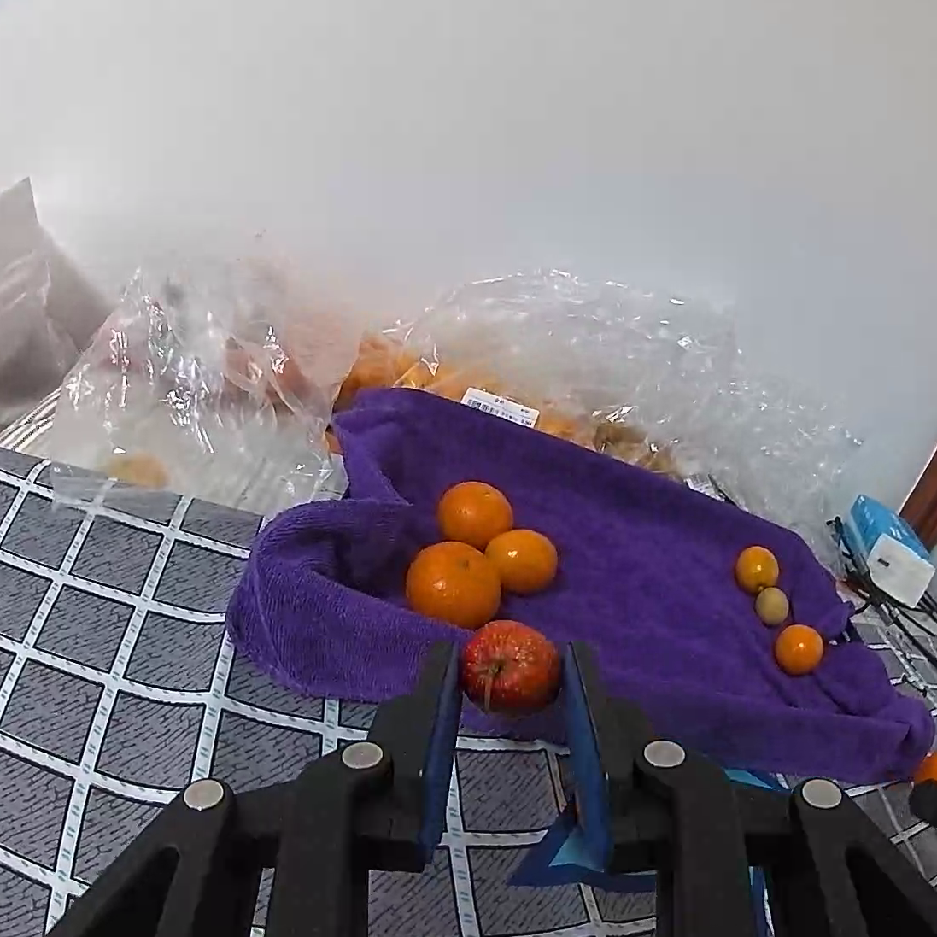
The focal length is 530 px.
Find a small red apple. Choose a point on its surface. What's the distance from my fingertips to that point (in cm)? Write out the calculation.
Where the fingertips would meet: at (509, 658), depth ≈ 13.1 cm
Small red apple: at (511, 668), depth ≈ 10.6 cm
Forward = object depth - fingertip depth = 10.6 - 13.1 = -2.5 cm
Right of the fingertips ≈ 0.0 cm
Down from the fingertips ≈ -0.4 cm
Total distance = √(forward² + right² + down²) = √((-2.5)² + 0.0² + (-0.4)²) = 2.5 cm
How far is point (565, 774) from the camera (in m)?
0.185
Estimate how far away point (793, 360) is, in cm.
49.1
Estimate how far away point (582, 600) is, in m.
0.273
